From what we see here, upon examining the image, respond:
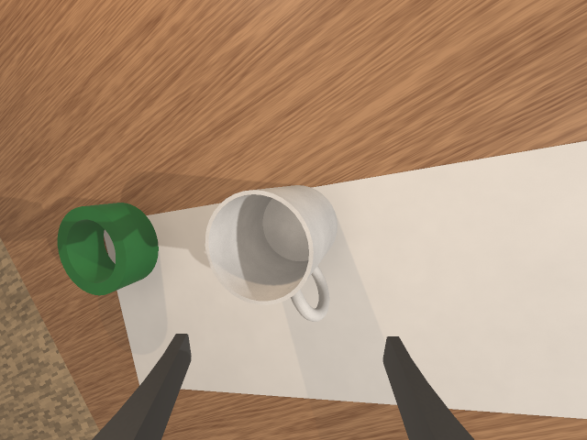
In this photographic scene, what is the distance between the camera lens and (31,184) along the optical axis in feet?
1.364

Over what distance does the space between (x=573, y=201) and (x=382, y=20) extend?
0.716 ft

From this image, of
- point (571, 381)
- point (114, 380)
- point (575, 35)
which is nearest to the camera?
point (575, 35)

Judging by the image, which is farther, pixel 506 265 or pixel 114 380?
pixel 114 380

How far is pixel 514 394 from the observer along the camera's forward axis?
26.3cm

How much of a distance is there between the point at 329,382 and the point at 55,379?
7.015ft

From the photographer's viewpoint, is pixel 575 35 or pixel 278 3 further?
pixel 278 3

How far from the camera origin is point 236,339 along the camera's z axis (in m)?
0.347

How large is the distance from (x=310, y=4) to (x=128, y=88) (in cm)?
23.0

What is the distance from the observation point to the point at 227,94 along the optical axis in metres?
0.305

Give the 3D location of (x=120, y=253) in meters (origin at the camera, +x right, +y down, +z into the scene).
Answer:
(-0.192, 0.037, 0.318)

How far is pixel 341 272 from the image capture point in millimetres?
295

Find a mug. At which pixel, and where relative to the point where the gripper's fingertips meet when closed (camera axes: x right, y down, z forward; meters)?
(272, 246), offset (-0.020, -0.021, 0.198)

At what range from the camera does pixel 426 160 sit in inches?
10.13

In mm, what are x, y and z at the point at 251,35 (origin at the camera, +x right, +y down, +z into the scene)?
(-42, -186, 288)

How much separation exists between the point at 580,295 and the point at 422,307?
0.400 ft

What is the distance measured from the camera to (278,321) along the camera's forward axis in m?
0.326

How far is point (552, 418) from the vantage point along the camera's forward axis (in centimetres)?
25.8
